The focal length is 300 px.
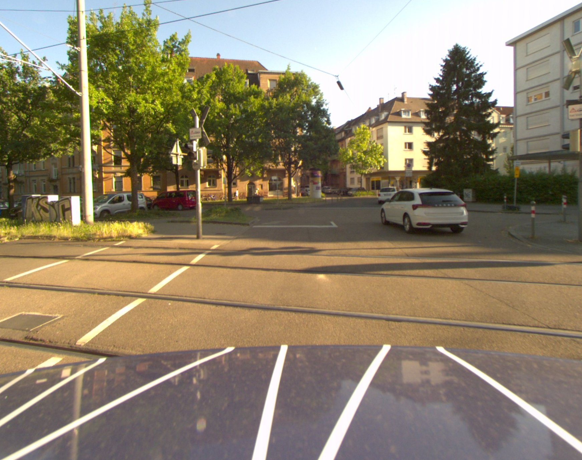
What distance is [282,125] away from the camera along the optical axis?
27337 millimetres

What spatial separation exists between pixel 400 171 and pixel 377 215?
120ft

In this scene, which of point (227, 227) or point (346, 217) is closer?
point (227, 227)

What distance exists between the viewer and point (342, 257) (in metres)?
7.35

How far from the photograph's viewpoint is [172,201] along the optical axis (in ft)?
94.7

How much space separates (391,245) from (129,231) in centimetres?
860

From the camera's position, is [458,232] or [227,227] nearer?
[458,232]

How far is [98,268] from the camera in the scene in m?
6.69

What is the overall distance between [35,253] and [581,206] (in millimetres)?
29989

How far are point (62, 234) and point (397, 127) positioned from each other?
164 feet

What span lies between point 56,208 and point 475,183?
91.4 ft

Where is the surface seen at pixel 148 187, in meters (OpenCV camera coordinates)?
(-20.41, -6.18, 42.42)

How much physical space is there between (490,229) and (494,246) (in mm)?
3740

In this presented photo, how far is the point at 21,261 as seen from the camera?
25.1 feet

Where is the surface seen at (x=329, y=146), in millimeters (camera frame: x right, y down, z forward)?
(3510, -7778, 27546)

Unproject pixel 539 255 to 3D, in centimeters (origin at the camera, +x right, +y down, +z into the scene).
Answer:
(583, 57, 739)

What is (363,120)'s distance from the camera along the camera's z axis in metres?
58.8

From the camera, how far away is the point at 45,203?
12018mm

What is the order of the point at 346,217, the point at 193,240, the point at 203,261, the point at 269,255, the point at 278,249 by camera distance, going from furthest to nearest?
1. the point at 346,217
2. the point at 193,240
3. the point at 278,249
4. the point at 269,255
5. the point at 203,261

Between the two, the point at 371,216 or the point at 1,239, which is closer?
the point at 1,239

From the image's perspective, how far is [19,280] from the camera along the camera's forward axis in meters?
5.97

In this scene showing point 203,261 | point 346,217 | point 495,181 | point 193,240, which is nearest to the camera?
point 203,261

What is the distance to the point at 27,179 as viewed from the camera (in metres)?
45.7
